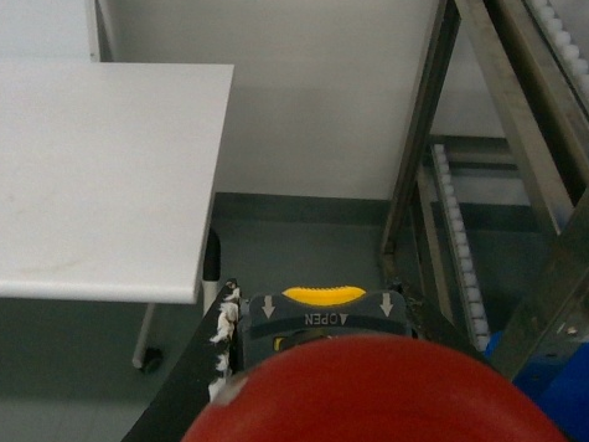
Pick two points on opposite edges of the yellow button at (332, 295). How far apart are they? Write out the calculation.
Physical size ≈ 1.4 cm
Edge pixels: (289, 297), (364, 295)
Apparent size = √((364 - 289)² + (297 - 295)²) = 75 px
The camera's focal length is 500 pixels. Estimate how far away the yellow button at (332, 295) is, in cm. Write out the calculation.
Depth = focal length × physical size / apparent size = 500 × 1.4 / 75 = 9.3 cm
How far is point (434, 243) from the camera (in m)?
1.127
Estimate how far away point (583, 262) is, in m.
0.466
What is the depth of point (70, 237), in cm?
57.5
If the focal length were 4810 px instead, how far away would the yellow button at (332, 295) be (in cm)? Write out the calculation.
Depth = focal length × physical size / apparent size = 4810 × 1.4 / 75 = 89.8 cm
